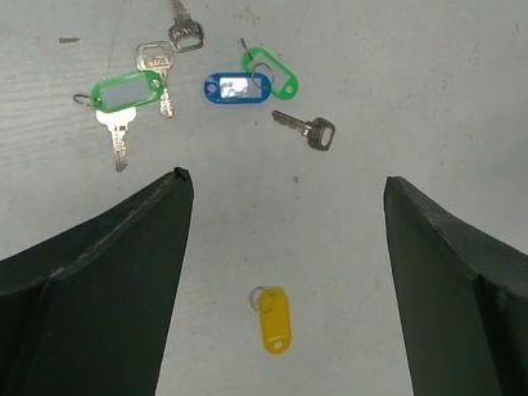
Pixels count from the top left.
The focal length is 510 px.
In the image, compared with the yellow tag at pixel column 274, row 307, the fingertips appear higher.
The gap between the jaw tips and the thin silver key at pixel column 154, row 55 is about 231 mm.
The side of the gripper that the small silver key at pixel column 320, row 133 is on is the right.
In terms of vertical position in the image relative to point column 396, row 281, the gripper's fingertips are further up.
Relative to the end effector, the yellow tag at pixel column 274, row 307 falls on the left.
